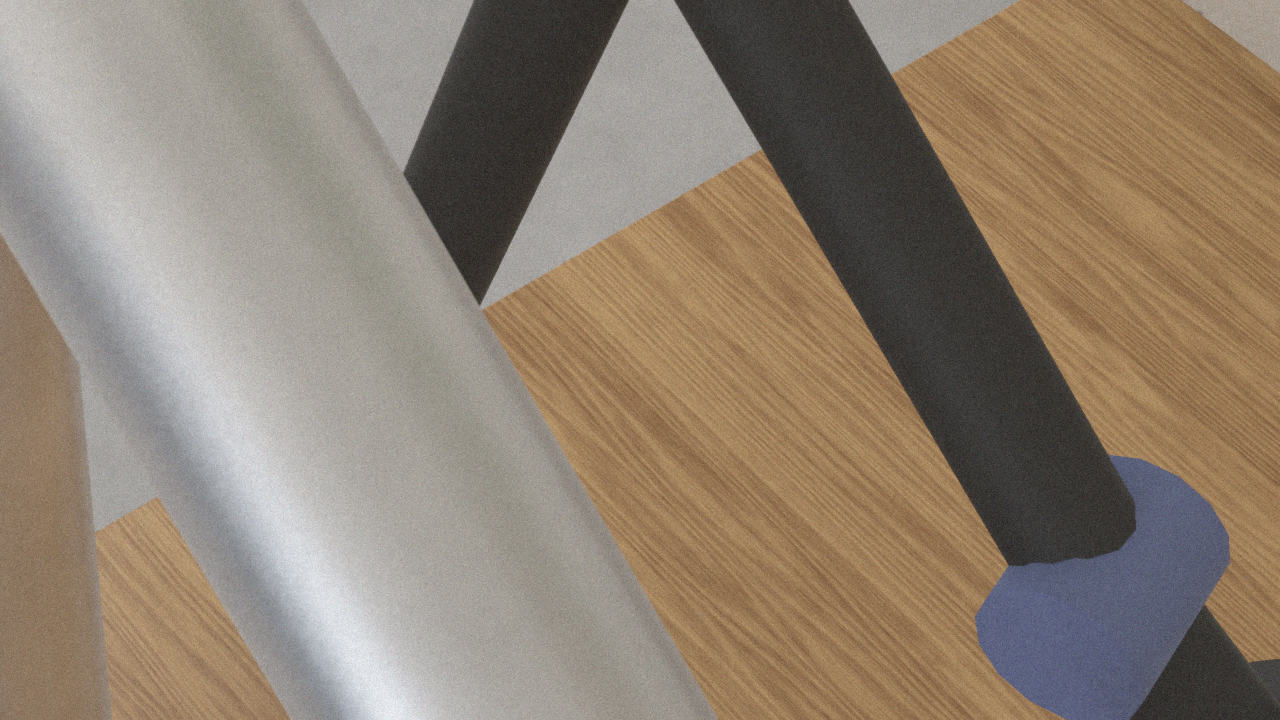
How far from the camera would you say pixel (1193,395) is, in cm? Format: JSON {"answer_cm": 127.8}
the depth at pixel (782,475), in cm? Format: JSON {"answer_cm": 124.4}
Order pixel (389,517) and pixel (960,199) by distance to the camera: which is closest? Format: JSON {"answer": "pixel (389,517)"}
